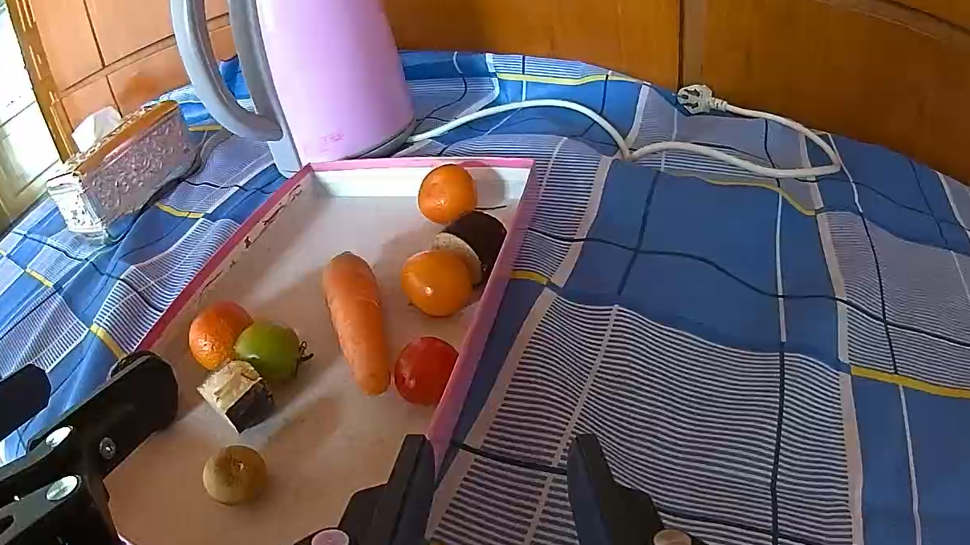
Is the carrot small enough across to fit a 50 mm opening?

Yes

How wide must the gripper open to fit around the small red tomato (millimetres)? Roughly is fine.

24 mm

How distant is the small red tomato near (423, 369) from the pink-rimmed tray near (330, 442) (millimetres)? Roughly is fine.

55 mm

